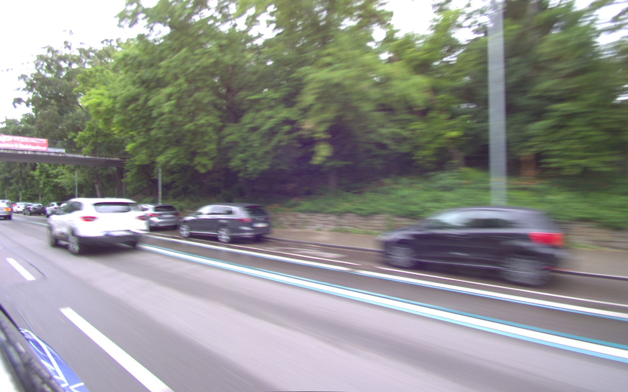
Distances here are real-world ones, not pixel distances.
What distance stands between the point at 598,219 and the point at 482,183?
359 centimetres

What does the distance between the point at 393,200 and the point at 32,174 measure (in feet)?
200

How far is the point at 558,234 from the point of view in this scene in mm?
5893

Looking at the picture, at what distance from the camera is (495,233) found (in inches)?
251

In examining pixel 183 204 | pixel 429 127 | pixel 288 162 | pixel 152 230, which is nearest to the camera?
pixel 152 230

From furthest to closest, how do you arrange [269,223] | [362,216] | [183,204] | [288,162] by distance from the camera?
[183,204] → [288,162] → [362,216] → [269,223]

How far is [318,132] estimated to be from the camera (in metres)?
12.7

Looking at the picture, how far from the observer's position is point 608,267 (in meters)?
7.24

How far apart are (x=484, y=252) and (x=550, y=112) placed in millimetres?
10476

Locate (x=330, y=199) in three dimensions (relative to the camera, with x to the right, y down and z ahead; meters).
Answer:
(1.09, 0.22, 16.71)

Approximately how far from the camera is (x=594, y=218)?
9688mm

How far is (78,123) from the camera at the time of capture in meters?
31.2

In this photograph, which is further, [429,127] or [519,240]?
[429,127]

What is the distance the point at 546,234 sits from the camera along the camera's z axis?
5875 mm

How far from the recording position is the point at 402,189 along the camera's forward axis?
15.0m

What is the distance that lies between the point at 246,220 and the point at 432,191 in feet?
26.2

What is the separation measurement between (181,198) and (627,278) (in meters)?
25.7

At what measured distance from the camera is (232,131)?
16.6 metres

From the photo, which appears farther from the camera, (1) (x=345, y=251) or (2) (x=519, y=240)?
(1) (x=345, y=251)

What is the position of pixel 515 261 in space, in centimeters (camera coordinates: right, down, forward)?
(389, 122, 616)

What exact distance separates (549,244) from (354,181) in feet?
45.2

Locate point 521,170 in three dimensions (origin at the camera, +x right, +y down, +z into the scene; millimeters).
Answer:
(9293, -1057, 14259)

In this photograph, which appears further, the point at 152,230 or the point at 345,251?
the point at 345,251
